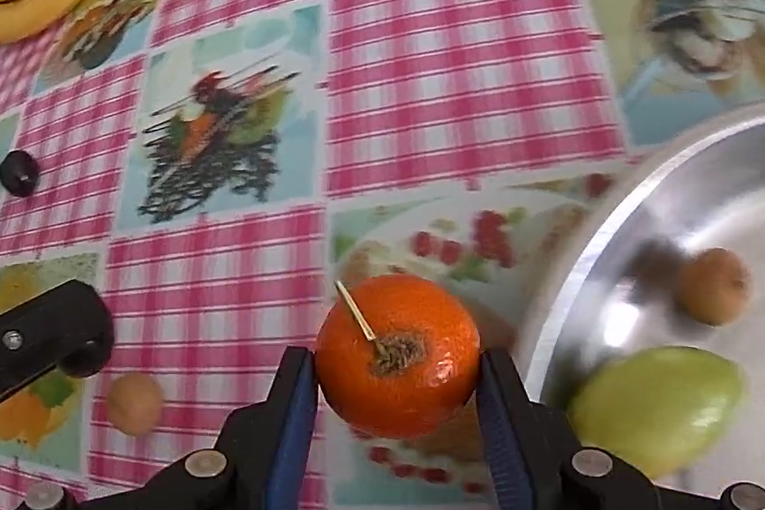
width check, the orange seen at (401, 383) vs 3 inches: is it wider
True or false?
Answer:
false
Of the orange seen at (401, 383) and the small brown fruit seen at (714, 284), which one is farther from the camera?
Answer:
the small brown fruit
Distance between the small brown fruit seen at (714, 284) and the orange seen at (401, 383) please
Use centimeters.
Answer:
11.0 centimeters
